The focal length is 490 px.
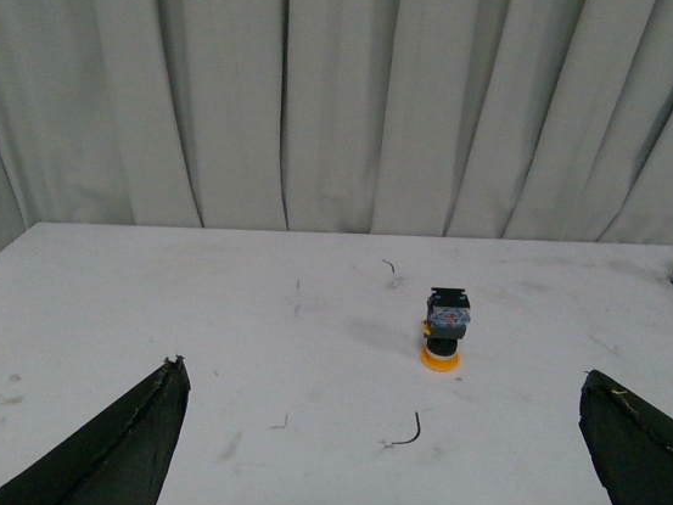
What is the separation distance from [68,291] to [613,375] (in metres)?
0.601

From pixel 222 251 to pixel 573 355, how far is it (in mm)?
443

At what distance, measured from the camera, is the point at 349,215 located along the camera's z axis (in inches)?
27.38

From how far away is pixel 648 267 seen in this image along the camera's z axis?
2.177 ft

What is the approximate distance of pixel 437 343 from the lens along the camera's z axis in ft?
1.508

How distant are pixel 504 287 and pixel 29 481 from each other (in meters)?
0.595

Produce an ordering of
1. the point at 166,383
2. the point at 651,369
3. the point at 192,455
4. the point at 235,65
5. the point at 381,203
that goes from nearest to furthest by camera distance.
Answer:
the point at 166,383 < the point at 192,455 < the point at 651,369 < the point at 235,65 < the point at 381,203

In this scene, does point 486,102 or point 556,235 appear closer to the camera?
point 486,102

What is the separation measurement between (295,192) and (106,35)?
286 millimetres

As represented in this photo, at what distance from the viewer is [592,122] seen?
0.584m

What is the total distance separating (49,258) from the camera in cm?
62.6

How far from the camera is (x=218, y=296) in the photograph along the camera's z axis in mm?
566

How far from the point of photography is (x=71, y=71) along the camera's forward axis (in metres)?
0.582

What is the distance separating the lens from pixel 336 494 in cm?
35.1

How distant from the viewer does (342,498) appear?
1.143 feet

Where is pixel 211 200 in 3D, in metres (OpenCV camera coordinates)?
(-0.174, -0.073, 0.676)

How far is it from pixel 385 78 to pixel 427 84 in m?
0.051

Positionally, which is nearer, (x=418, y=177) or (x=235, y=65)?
(x=235, y=65)

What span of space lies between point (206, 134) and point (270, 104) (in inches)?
3.66

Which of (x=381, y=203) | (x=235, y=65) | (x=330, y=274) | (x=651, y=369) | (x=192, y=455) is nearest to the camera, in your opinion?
(x=192, y=455)

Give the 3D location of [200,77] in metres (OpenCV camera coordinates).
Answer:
(-0.160, -0.205, 0.571)

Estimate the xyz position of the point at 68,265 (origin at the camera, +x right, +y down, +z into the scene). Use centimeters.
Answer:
(-34.1, 1.7, 61.2)

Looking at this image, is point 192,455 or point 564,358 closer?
point 192,455
